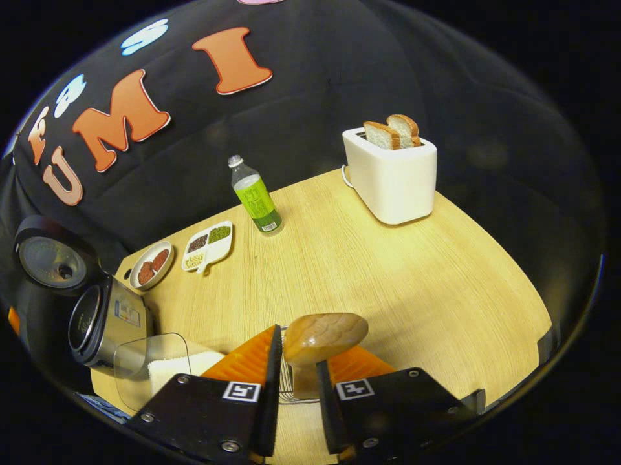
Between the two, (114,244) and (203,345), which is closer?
(203,345)

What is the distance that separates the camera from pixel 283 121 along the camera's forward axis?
0.534 m

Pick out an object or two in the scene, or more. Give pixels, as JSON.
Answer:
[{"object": "wooden spoon", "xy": [323, 338]}]

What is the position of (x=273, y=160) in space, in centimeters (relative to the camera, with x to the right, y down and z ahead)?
(-11.3, -25.8, 61.0)

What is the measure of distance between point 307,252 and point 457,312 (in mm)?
293

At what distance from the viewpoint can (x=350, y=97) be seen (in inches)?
20.11

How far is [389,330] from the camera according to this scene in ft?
0.768

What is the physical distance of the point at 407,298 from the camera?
264mm

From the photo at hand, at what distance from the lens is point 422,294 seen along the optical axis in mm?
260

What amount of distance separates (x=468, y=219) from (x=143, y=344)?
27.03 inches

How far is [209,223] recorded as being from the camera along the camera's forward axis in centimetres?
62.8

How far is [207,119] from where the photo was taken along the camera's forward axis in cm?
46.9

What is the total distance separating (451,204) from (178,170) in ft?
2.517

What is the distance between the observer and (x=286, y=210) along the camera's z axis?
0.544 m

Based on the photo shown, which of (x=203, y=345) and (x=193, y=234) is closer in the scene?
(x=203, y=345)

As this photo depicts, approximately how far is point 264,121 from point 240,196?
0.316 meters

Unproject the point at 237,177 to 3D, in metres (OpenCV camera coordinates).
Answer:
(-0.142, -0.124, 0.381)

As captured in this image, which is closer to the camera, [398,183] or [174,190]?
[398,183]
